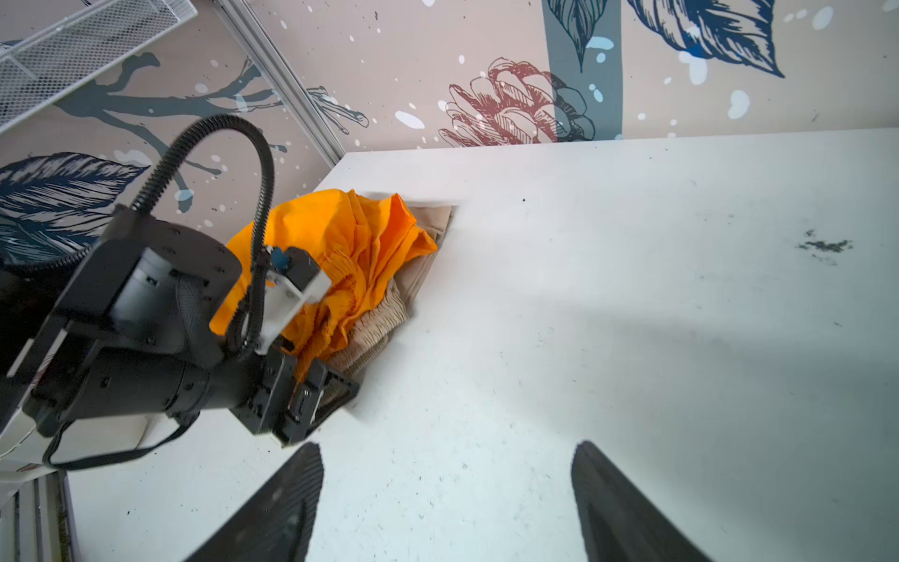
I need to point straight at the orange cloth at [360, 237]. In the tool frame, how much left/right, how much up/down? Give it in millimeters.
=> 103 mm left; 47 mm down
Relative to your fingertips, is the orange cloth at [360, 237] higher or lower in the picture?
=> higher
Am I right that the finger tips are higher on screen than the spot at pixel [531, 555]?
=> yes
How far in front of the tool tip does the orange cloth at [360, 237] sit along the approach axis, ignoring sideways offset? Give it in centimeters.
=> 30.4 cm
